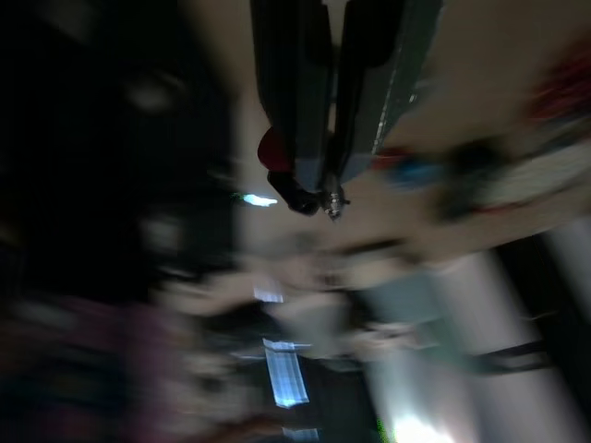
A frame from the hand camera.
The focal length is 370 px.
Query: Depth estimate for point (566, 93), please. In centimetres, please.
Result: Maybe 41.8 centimetres.
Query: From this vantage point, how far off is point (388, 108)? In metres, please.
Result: That's 0.073 metres.
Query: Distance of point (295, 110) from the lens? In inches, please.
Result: It's 2.9 inches away.
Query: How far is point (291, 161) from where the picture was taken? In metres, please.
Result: Estimated at 0.088 metres.
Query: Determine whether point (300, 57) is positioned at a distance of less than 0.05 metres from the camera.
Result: no
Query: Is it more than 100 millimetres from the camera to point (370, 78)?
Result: no
